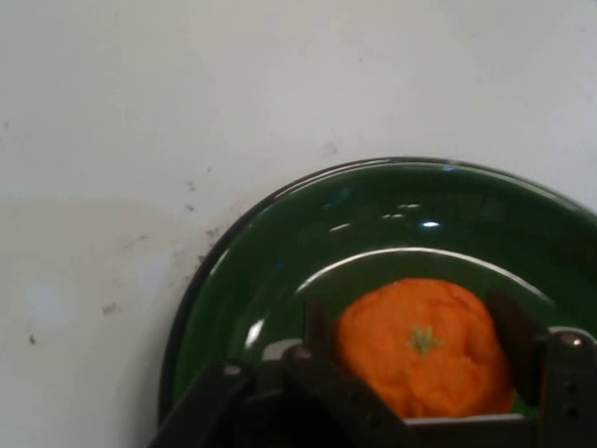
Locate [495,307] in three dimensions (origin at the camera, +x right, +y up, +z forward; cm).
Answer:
(5.5, -2.3, 17.0)

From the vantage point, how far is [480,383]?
0.152 metres

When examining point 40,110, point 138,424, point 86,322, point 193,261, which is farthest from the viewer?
point 40,110

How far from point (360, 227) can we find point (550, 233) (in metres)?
0.088

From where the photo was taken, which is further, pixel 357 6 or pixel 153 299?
pixel 357 6

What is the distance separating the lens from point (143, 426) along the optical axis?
22.2 cm

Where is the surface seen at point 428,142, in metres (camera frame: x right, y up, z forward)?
(0.073, 0.046, 0.342)

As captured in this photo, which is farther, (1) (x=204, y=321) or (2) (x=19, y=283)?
(2) (x=19, y=283)

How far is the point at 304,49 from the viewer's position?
37.7 centimetres

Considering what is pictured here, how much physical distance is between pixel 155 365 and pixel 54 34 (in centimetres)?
21.5

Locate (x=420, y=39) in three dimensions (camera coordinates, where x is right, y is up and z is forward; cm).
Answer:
(8.1, 12.3, 40.4)

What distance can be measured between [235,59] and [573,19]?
0.261 metres

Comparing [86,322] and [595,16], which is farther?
[595,16]

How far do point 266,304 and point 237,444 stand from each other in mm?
125

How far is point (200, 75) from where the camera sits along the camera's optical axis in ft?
1.139

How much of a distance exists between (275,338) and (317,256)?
0.146 feet

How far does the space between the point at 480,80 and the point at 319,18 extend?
0.368 ft

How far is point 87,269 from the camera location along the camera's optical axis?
0.259 meters

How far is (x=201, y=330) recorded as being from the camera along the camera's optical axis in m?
0.222

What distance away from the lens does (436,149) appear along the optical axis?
1.114 feet

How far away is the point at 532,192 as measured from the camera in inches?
11.17

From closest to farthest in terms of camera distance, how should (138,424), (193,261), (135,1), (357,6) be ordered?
1. (138,424)
2. (193,261)
3. (135,1)
4. (357,6)

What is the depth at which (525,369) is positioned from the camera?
150 mm
